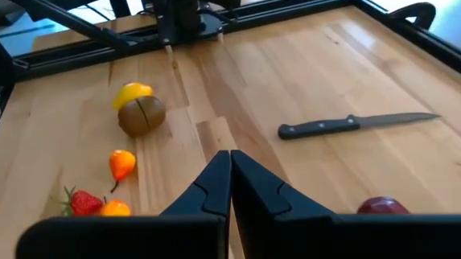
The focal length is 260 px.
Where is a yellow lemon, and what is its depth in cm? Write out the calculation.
Location: (134, 90)
Edges: (113, 101), (147, 86)
Apparent size = √((147 - 113)² + (101 - 86)²) = 37 px
Physical size ≈ 5.5 cm
Depth = focal length · physical size / apparent size = 260 · 5.5 / 37 = 38.6 cm
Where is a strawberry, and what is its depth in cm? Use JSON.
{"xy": [84, 205], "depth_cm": 28.7}
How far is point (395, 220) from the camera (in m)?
0.034
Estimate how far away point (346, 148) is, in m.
0.328
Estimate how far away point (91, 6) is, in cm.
73.2
